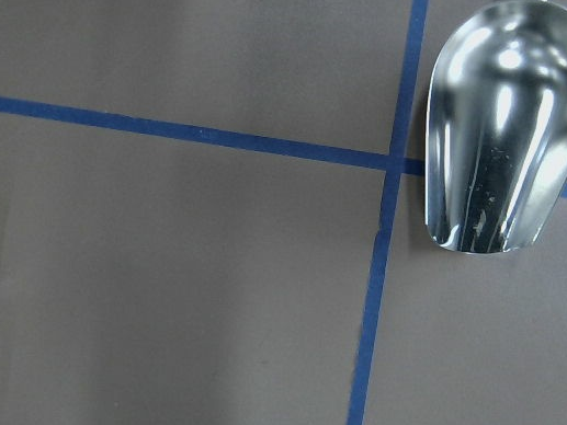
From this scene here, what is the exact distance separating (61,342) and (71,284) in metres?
0.04

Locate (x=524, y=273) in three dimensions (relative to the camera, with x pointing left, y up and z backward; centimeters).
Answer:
(-15.5, -3.9, -32.8)

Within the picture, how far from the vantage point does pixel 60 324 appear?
1.048 feet

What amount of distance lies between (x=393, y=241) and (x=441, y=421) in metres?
0.12

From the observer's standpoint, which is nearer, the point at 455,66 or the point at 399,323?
the point at 455,66

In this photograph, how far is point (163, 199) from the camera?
324 millimetres

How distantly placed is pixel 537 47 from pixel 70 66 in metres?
0.28

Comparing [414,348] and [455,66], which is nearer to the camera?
[455,66]

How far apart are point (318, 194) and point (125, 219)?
125mm

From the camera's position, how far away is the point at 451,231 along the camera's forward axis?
0.32 meters

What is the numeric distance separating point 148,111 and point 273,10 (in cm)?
10.3

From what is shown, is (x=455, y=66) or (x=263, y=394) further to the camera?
(x=263, y=394)

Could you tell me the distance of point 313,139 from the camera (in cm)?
32.7

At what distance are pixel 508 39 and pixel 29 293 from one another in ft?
1.08

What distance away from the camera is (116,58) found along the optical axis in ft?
1.07

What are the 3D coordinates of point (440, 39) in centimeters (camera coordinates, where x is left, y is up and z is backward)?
(-10.1, 11.1, -33.1)

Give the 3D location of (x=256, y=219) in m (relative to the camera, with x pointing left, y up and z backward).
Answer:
(0.018, -0.005, -0.325)

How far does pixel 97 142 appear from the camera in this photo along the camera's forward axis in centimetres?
32.4

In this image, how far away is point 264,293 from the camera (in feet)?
1.06

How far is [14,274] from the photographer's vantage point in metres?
0.32

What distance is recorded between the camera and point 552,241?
1.083 ft
